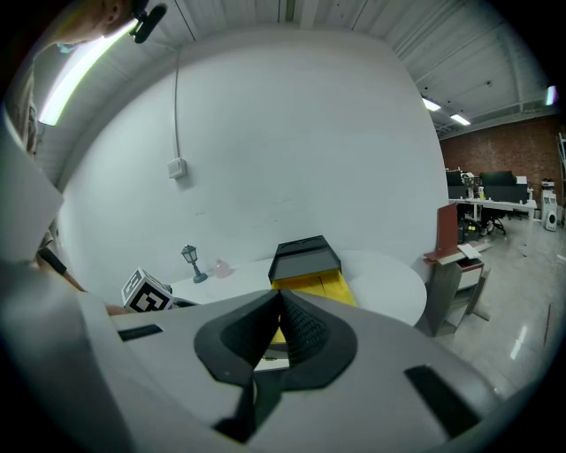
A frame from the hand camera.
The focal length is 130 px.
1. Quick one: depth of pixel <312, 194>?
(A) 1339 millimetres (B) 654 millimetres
(B)
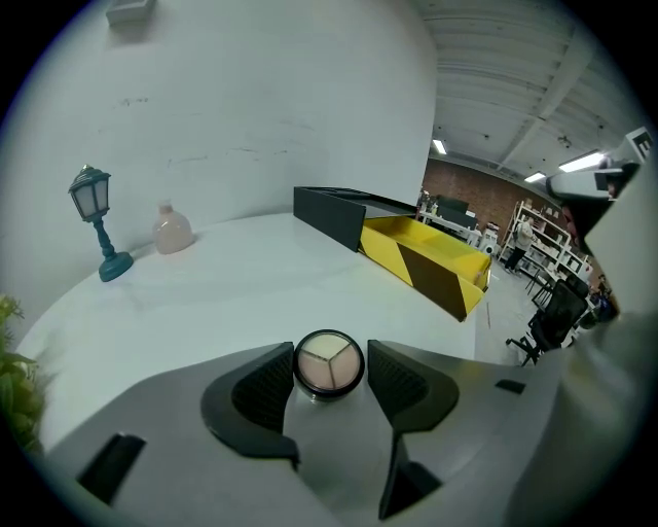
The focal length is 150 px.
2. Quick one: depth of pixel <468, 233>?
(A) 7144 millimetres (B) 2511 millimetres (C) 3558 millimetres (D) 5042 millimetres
(B)
